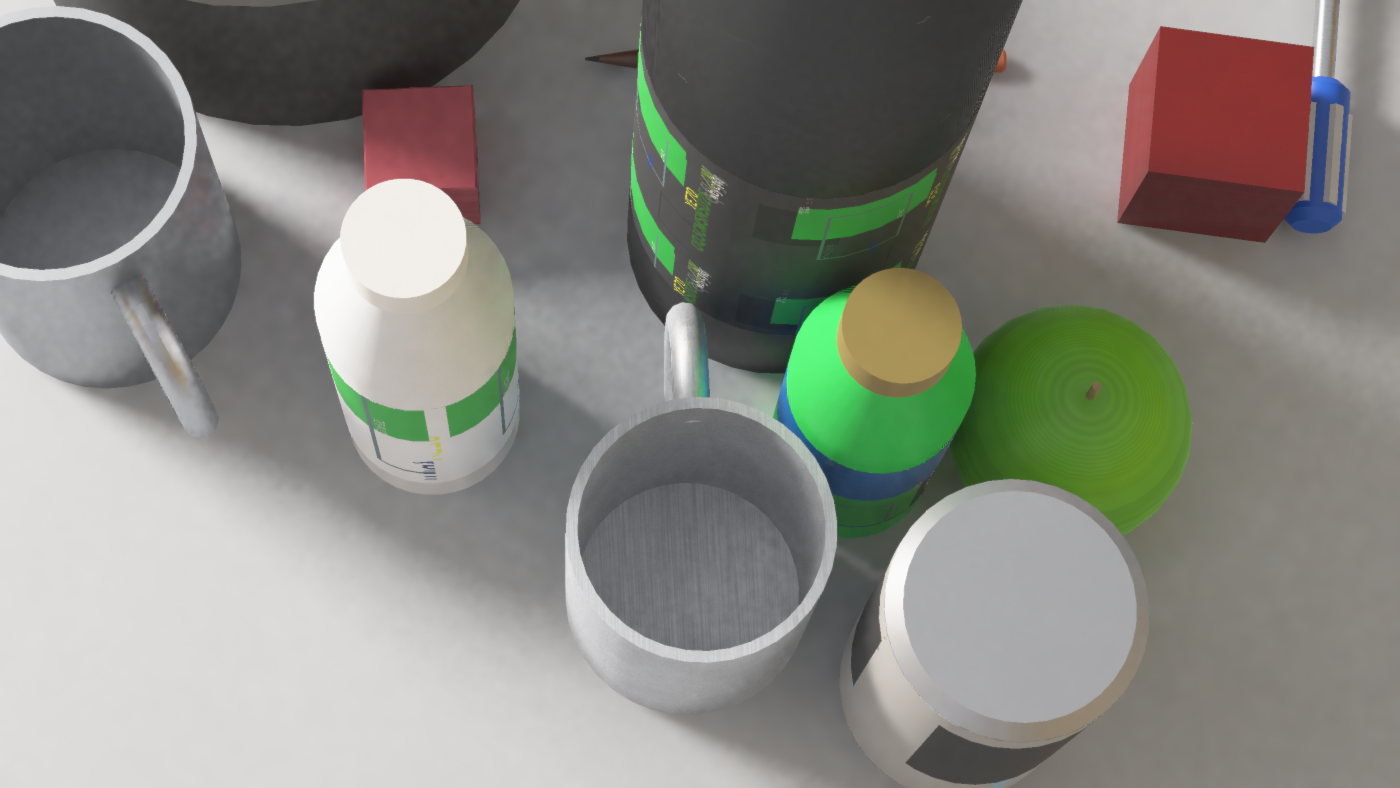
**Estimate how far from the lens the block at (x=1216, y=134) is. I need it in millimetres. Roughly is fine. Leave out the unit.**
785

**More than 330 millimetres between the camera and the can at (x=993, y=637)?**
yep

**the depth at the screwdriver at (x=1325, y=133)? I need it in millimetres. Roughly is fine. Leave out the unit.**
816

**Can you tell how far the mug at (x=695, y=542) is from the camera? I need it in millimetres. Roughly is fine. Leave out the unit.**
788

**Find the distance between the spot at (x=706, y=761) and the camera. I need it in millimetres. Roughly is fine. Leave out the unit.**
775

**Looking at this photo, what's the depth of the spot at (x=1093, y=261)? I need it in millimetres. Roughly is fine. Leave out the unit.**
821

**depth of the spot at (x=978, y=482)
I need it in millimetres. Roughly is fine. Leave out the unit.**
760

**If I'm looking through this camera, how far away is the spot at (x=714, y=254)? I need it in millimetres. Roughly is fine. Leave out the unit.**
719

